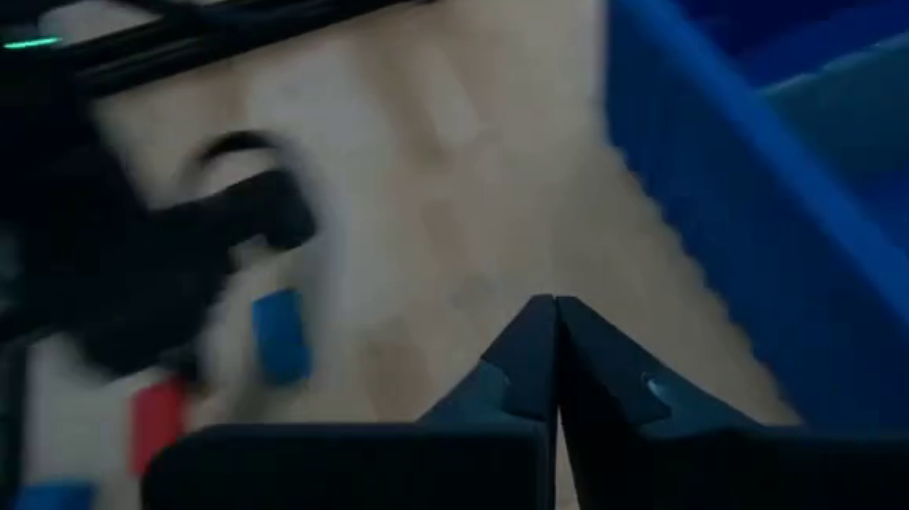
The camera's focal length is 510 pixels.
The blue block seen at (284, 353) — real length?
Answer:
approx. 7.0 cm
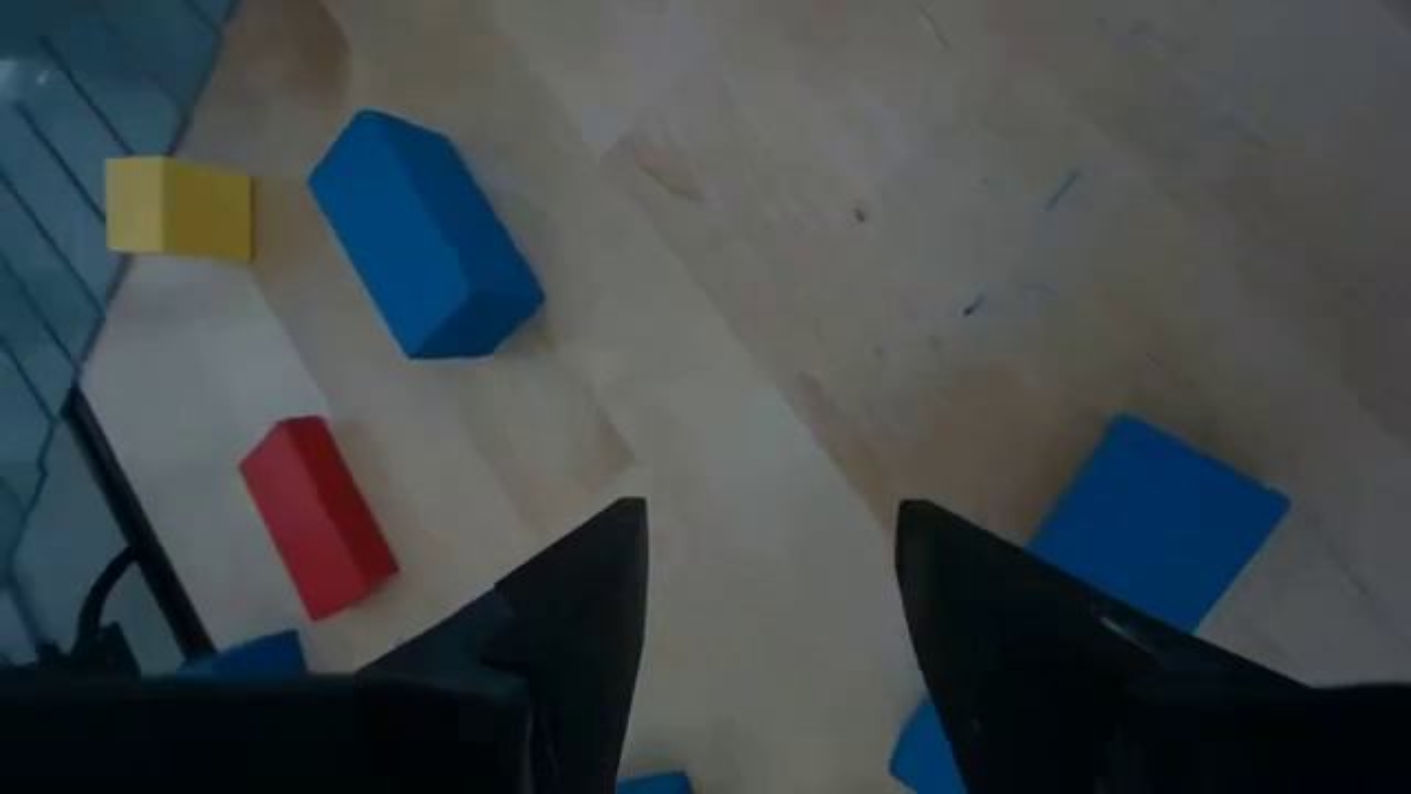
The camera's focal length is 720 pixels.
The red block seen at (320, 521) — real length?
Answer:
approx. 6.1 cm
